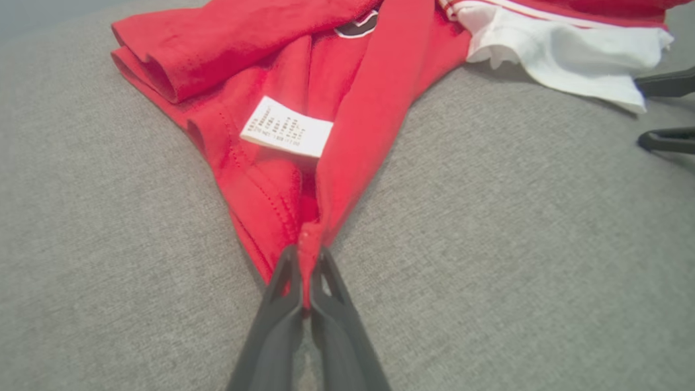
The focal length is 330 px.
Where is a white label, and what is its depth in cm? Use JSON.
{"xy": [280, 129], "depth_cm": 12.7}
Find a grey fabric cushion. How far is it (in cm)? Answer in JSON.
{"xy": [533, 250], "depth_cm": 13.4}
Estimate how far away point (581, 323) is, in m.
0.123
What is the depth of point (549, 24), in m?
0.174
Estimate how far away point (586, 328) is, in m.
0.122
